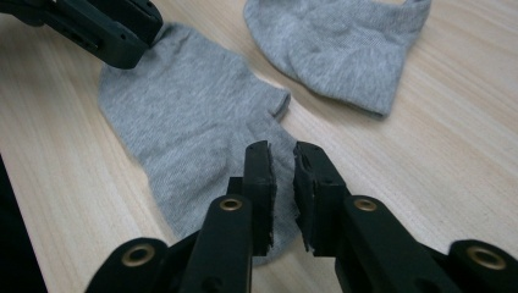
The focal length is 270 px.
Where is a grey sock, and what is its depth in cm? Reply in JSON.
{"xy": [189, 108], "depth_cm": 14.2}
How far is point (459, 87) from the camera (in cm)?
14.0
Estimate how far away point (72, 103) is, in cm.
15.8
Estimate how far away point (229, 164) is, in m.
0.11
